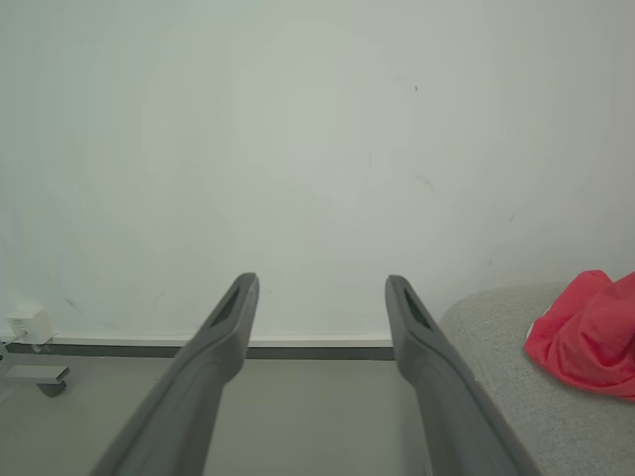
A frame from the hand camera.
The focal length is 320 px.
Question: Should the camera pan left to bring the small white box at (28,319) to the centre of the shot?
Answer: yes

Question: To push the large grey seat at (595,435) off the nearer of the photo's left and right edges, which side of it do I poke, left or right?
Answer: left

